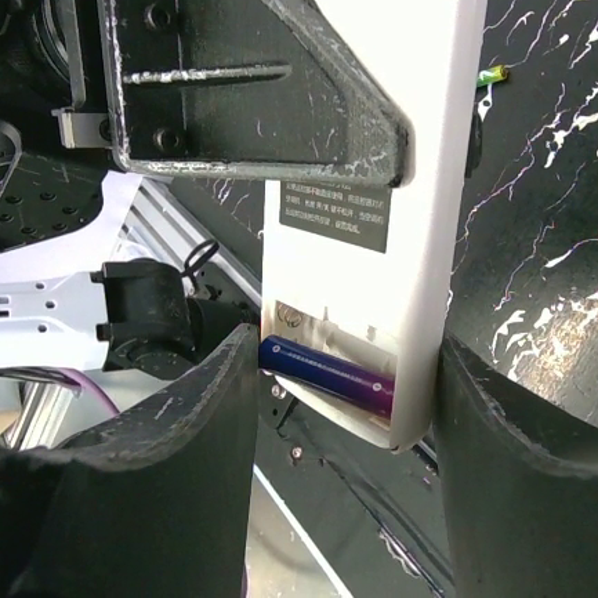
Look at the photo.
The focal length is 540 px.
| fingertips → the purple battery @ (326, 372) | 0.016 meters |
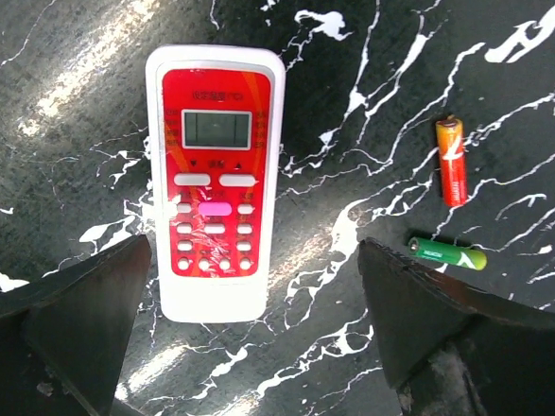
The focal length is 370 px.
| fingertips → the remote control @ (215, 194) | 0.028 meters |
